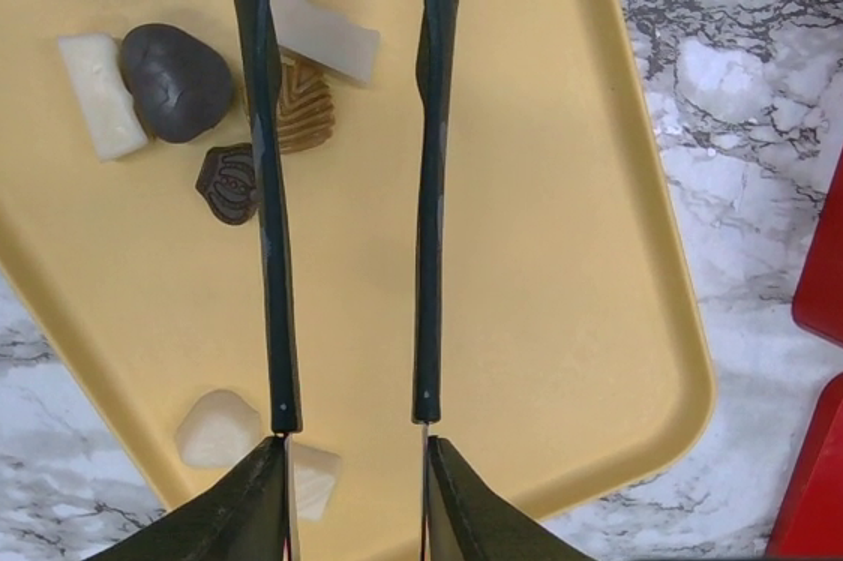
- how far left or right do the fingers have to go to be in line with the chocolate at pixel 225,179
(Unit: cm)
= 4.5 to the left
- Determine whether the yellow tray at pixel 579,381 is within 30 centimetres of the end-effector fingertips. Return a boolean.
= True
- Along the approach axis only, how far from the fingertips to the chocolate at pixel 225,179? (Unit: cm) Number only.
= 10.3
